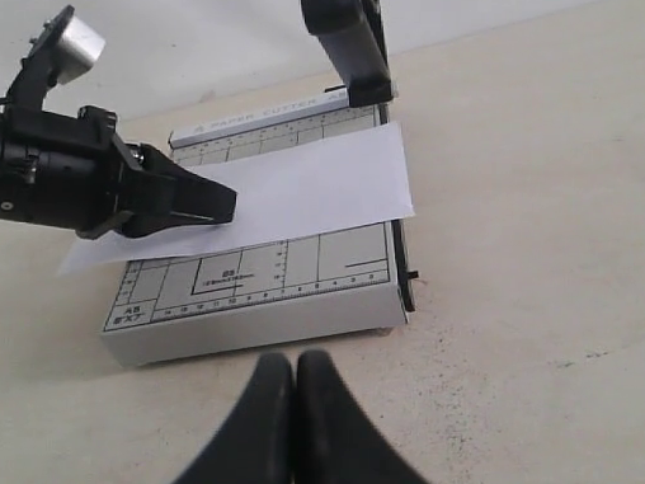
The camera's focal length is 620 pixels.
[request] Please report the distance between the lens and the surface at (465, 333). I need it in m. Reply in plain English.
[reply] The camera sees the surface at (465, 333) at a depth of 0.342 metres.
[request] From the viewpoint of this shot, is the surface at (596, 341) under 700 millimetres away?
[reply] yep
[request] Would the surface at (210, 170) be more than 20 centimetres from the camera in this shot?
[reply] yep
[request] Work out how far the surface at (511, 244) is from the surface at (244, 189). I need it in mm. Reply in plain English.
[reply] Between the surface at (511, 244) and the surface at (244, 189), the distance is 180 millimetres.
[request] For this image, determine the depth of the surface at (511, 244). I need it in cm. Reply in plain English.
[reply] Along the camera's viewing axis, the surface at (511, 244) is 38.3 centimetres out.
